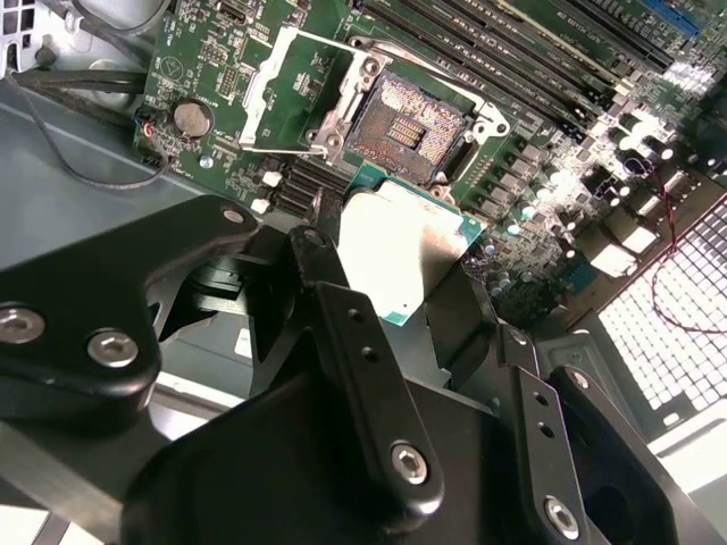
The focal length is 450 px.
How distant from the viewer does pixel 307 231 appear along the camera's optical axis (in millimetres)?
119

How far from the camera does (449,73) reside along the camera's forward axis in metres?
0.241

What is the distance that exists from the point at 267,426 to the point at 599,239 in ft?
0.889

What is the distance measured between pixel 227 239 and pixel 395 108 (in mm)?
180

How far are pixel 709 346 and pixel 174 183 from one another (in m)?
0.308

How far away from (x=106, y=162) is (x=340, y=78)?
0.145 meters

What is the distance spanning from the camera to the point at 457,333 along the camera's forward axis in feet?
0.443

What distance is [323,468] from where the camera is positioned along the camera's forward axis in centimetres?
6.7

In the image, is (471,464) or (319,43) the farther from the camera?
(319,43)

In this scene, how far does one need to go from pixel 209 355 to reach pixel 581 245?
0.238m

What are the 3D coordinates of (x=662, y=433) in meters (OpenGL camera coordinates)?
(0.146, -0.079, -0.215)

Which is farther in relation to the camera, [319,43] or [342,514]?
[319,43]

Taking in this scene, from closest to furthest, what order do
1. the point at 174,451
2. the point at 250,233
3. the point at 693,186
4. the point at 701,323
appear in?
the point at 174,451 < the point at 250,233 < the point at 701,323 < the point at 693,186

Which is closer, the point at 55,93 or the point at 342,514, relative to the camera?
the point at 342,514

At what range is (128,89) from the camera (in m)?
0.262

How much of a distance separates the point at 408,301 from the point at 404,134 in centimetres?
13.8

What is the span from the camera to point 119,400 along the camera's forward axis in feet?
0.196

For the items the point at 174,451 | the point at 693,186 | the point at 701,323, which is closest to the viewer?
the point at 174,451

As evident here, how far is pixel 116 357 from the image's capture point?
0.062m

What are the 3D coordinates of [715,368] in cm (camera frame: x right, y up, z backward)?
(16.9, -4.7, -21.3)

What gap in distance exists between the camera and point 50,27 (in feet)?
0.821

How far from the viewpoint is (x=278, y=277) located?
0.366 ft

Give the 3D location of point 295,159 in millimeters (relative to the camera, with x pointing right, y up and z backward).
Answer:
(-40, 67, -274)
